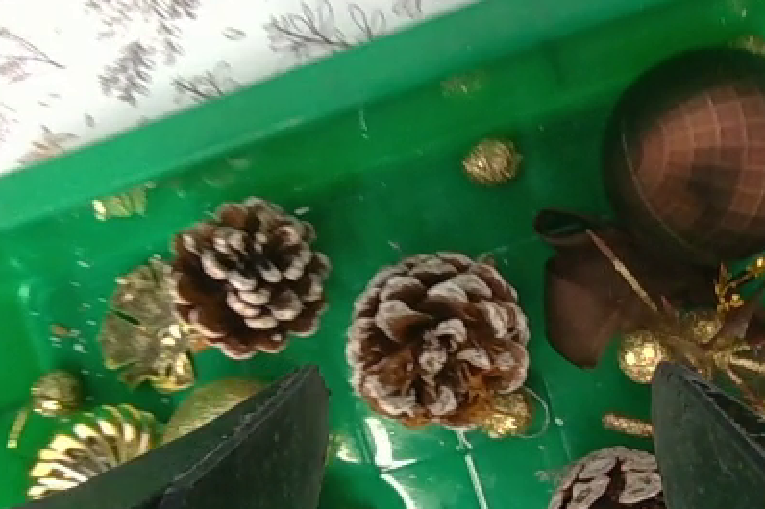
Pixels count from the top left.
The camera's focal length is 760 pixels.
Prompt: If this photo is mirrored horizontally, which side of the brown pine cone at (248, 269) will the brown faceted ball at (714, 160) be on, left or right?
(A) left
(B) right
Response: A

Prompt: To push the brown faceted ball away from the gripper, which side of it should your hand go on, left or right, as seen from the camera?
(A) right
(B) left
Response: B

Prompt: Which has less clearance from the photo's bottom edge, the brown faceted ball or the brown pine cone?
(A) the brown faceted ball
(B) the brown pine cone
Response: B

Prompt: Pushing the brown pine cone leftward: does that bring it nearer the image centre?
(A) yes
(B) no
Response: B

